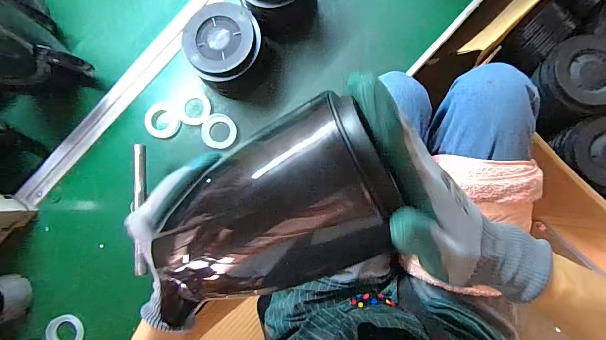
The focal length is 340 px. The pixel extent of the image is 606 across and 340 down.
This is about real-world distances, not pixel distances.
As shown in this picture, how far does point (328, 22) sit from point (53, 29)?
47.2 centimetres

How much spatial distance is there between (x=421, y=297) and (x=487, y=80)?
307mm

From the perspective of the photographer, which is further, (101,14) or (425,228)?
(101,14)

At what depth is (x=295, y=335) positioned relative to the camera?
0.46 meters

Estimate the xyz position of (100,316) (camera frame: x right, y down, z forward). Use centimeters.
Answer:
(-41.0, 29.8, 70.6)

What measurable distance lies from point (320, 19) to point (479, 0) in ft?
0.88

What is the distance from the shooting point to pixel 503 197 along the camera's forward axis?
15.90 inches

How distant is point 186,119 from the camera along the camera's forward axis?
60.8cm

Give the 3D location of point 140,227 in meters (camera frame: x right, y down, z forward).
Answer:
(-0.141, 0.051, 0.303)

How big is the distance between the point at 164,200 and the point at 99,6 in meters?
0.54

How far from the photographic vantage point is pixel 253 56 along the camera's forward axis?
0.53m

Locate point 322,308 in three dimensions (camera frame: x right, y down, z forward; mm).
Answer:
(27, 189, 460)

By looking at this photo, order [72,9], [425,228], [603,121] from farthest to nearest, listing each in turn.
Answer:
[72,9]
[603,121]
[425,228]

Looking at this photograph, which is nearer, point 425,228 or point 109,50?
point 425,228

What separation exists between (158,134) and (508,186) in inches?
21.09

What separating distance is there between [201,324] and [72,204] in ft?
1.05

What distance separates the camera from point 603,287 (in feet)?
0.81

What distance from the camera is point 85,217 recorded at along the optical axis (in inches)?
25.87

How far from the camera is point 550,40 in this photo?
0.54 metres

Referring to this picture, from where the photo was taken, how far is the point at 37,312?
62.5cm

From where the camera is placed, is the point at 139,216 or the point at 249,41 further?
the point at 249,41

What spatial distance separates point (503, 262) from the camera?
246 millimetres

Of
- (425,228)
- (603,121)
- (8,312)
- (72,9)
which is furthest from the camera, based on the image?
(72,9)
